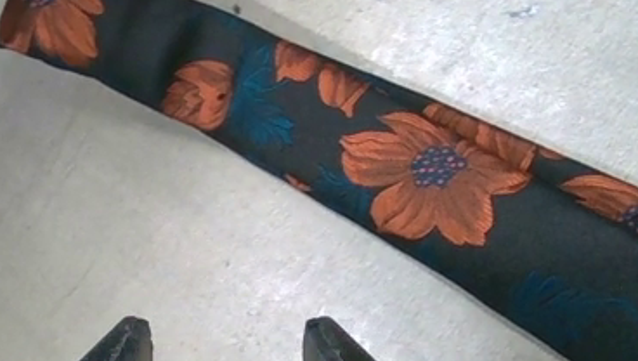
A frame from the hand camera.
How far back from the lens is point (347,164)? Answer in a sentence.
Point (347,164) sits 195 millimeters from the camera.

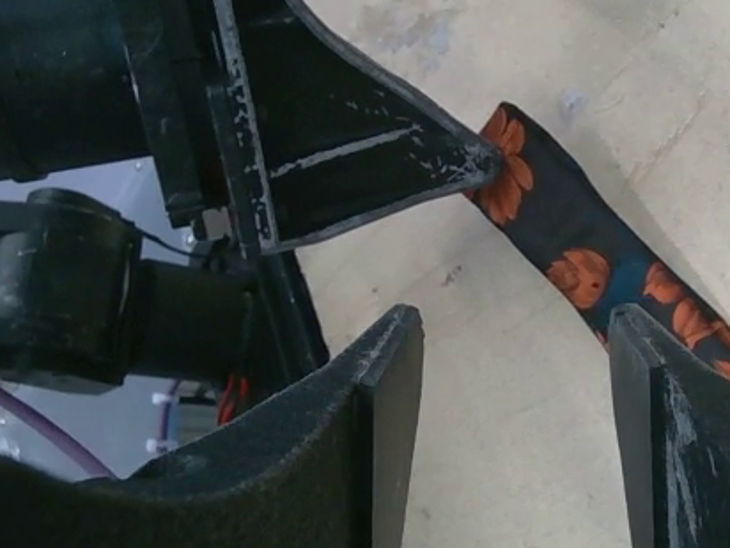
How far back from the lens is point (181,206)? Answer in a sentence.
Point (181,206) sits 219 millimeters from the camera.

